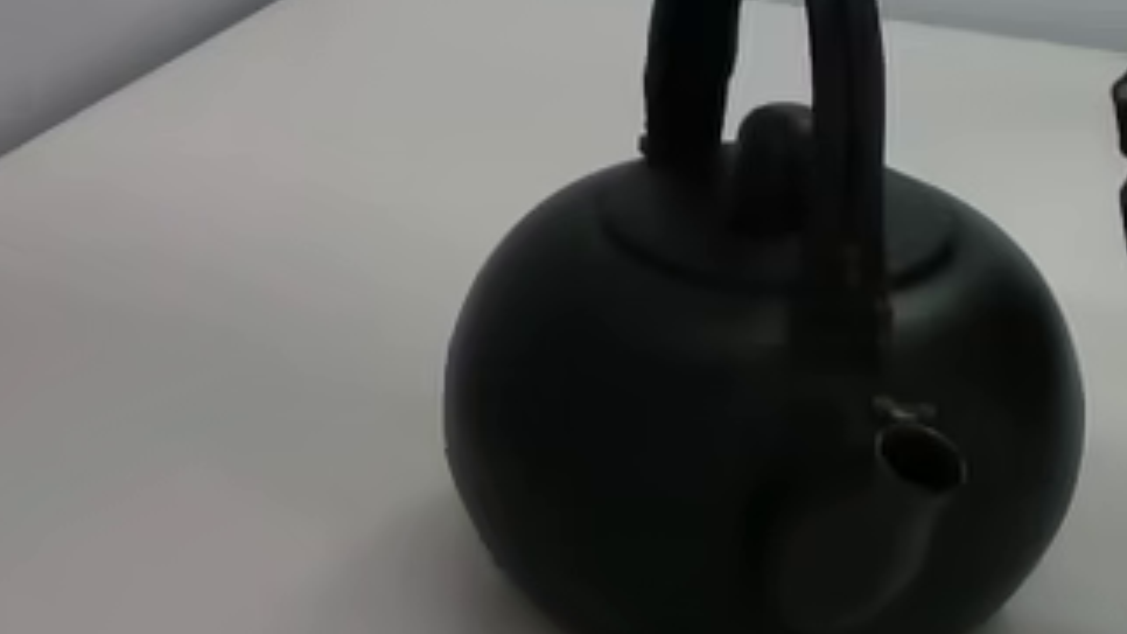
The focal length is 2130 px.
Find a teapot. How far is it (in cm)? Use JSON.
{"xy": [768, 394], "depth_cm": 39.7}
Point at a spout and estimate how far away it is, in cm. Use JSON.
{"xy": [855, 541], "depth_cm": 36.6}
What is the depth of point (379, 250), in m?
0.63
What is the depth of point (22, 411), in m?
0.53
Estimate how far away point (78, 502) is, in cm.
48.6
